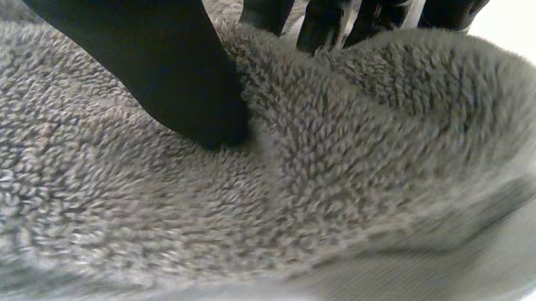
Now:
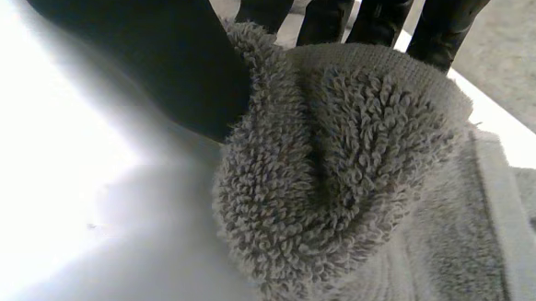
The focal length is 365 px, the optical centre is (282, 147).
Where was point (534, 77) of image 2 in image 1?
out of view
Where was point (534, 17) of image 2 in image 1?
out of view
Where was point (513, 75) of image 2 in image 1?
out of view
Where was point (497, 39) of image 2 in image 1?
out of view
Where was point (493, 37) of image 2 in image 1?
out of view
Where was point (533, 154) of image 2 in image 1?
out of view
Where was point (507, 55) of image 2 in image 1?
out of view
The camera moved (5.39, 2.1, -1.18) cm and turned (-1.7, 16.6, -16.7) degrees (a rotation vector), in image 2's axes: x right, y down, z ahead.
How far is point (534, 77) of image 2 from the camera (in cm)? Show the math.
In image 1: out of view, so can't triangulate
Depth ≈ 54.7 cm
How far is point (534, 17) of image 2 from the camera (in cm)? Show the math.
In image 1: out of view, so can't triangulate
Depth ≈ 53.2 cm
